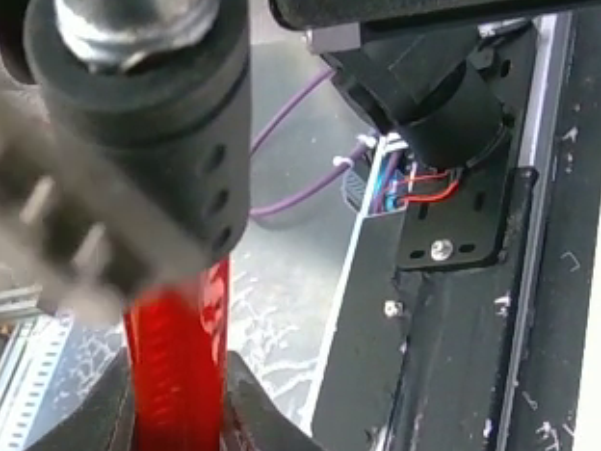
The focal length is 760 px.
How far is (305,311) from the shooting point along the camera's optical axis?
0.553 meters

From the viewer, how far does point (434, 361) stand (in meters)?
0.464

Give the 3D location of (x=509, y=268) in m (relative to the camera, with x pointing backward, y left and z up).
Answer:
(-0.470, -0.123, -0.027)

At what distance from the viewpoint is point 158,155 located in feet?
0.215

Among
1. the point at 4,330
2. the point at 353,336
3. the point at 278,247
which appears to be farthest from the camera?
the point at 4,330

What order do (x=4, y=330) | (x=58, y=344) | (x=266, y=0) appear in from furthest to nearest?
(x=4, y=330)
(x=58, y=344)
(x=266, y=0)

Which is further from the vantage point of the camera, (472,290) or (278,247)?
(278,247)

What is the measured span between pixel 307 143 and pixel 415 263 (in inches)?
7.77

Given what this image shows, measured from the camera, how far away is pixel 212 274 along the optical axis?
3.56 inches

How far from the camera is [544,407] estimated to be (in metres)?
0.418

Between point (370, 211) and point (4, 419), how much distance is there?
0.444 meters

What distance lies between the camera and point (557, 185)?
0.500 metres

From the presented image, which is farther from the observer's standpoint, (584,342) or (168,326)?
(584,342)

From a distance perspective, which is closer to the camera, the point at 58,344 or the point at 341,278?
the point at 341,278

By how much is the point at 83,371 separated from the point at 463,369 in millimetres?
386

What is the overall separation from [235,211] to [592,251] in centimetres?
41.4

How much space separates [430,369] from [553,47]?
0.800 ft

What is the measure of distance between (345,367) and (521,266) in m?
0.124

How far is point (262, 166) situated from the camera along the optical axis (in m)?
0.689

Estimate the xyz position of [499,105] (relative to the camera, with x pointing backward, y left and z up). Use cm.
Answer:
(-52.6, -12.9, 7.8)

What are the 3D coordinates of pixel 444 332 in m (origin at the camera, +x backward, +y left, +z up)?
(-0.472, -0.086, -0.066)

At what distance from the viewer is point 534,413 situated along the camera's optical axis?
420 mm

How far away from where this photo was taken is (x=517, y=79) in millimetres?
544
